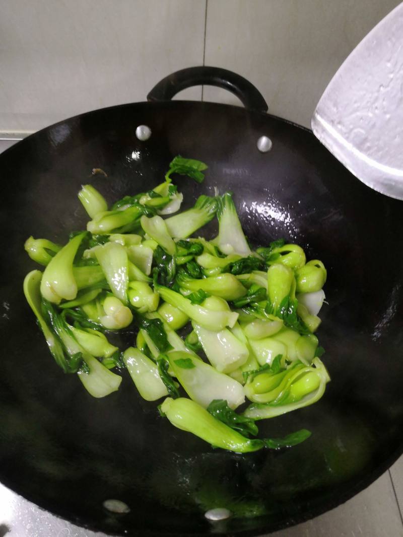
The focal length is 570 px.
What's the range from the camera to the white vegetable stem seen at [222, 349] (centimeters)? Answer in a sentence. The white vegetable stem seen at [222, 349] sits 45.2 cm from the camera.
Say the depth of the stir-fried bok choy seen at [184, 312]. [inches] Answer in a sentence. Measured from the camera, the stir-fried bok choy seen at [184, 312] is 18.5 in away.
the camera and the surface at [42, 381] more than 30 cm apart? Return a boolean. true
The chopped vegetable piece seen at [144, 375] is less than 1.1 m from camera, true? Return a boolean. true
